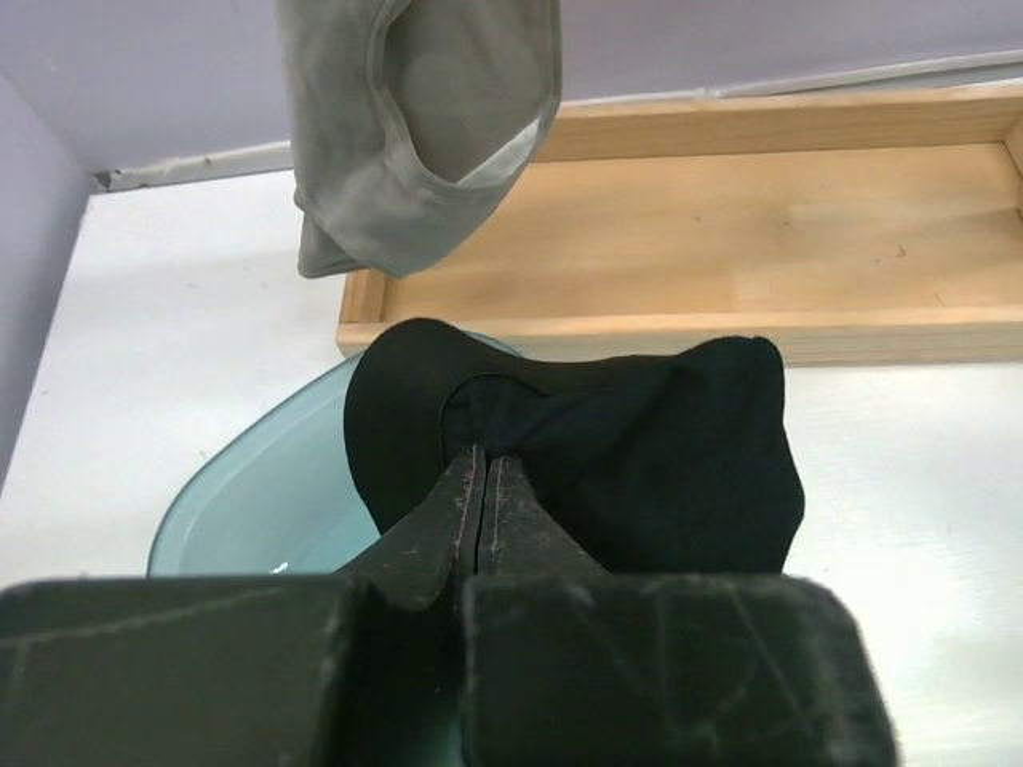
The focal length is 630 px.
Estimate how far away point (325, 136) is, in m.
0.29
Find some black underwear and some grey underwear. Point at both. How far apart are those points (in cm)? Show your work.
Black underwear: pixel (640, 464), depth ≈ 16.6 cm
Grey underwear: pixel (424, 128), depth ≈ 28.8 cm
Gap in the image plane ≈ 16.0 cm
Depth gap = 28.8 - 16.6 = 12.2 cm
Total distance = √(gap in the image plane² + depth gap²) = √(16.0² + 12.2²) = 20.1 cm
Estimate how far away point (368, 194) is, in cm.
31.3
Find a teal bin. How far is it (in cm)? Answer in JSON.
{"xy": [240, 512], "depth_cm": 36.9}
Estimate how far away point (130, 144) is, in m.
0.61
